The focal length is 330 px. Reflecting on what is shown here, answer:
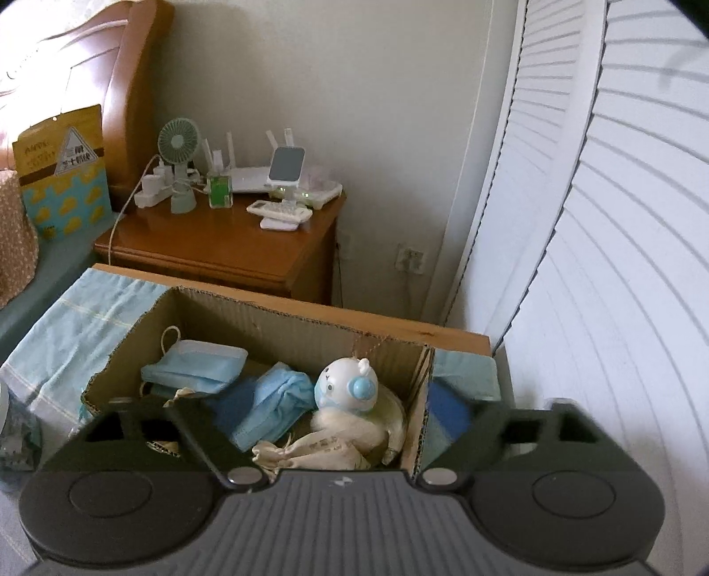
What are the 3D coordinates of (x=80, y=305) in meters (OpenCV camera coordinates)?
(-0.343, 0.001, 0.331)

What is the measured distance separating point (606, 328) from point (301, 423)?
9.29 inches

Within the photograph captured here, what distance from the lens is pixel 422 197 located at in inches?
30.74

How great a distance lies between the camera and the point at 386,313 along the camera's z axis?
1029 mm

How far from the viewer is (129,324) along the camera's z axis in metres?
0.32

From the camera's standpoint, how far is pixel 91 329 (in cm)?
30.4

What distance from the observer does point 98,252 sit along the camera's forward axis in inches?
22.26

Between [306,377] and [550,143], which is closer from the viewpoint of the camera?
[306,377]

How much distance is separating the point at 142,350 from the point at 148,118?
0.75 m

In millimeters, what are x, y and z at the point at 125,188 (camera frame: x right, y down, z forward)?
(-553, -294, 667)

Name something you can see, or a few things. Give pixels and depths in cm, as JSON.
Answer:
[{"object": "cardboard box", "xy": [283, 321], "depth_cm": 25.3}]

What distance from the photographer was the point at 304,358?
269mm

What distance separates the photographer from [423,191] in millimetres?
770

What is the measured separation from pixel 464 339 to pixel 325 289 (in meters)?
0.61

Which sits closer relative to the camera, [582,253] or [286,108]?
[582,253]

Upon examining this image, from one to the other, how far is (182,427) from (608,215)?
0.28 metres

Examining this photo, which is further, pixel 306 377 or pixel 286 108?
pixel 286 108

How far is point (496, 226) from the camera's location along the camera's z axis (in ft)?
1.88
